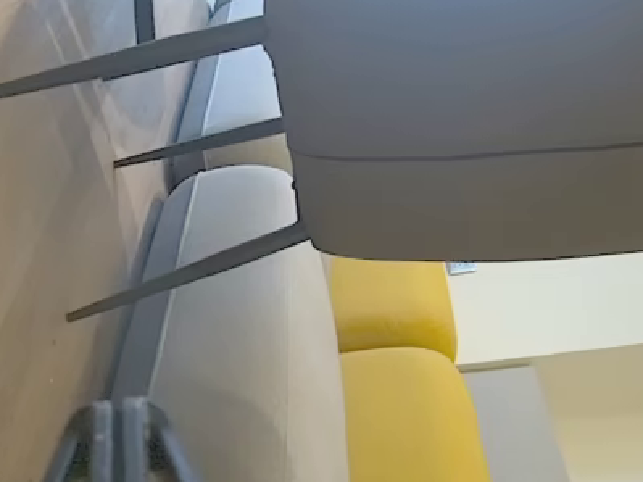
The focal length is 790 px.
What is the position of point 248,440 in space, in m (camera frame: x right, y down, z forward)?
(-0.102, 0.283, 1.109)

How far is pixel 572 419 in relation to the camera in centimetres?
281.5

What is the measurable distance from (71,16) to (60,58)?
0.13m

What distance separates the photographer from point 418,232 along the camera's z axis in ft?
3.66

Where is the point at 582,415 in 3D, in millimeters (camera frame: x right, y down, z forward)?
(839, 579, 2790)

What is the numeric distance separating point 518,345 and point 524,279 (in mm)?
332

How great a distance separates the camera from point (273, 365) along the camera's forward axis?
1254 millimetres

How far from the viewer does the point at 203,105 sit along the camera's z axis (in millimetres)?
2125

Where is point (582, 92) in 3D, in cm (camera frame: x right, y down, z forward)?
(27.6, -16.0, 96.4)

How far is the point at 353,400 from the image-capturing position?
6.721ft

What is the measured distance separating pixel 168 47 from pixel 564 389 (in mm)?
2050

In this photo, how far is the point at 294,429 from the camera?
1178 millimetres

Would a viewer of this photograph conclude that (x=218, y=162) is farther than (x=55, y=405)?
Yes

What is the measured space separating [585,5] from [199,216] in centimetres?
93.3

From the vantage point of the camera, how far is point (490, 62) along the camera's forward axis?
3.170 feet

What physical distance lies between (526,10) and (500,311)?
1938 mm

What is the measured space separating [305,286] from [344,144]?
0.55m

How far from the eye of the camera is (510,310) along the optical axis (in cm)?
277.6

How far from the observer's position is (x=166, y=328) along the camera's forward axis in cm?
134.0
